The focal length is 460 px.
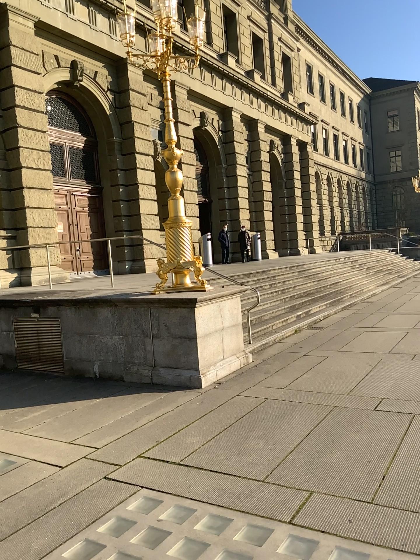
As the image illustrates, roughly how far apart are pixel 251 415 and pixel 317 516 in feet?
5.70

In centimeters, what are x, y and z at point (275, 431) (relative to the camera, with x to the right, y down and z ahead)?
(58, 137, 405)

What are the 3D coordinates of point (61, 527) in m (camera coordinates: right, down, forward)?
(-0.91, 1.55, 2.85)

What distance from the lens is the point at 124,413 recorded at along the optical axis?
486 cm

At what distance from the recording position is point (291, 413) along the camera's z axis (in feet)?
14.5

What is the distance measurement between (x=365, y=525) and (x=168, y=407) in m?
2.67

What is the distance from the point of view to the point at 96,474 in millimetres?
3510

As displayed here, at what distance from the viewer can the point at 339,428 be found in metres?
3.98

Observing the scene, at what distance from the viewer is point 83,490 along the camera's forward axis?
10.8 feet

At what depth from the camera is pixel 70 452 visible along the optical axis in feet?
12.9

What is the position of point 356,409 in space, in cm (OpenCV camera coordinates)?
(139, 127, 438)

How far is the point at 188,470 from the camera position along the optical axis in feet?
11.3

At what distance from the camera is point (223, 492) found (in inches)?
122

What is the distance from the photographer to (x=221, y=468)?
3449mm
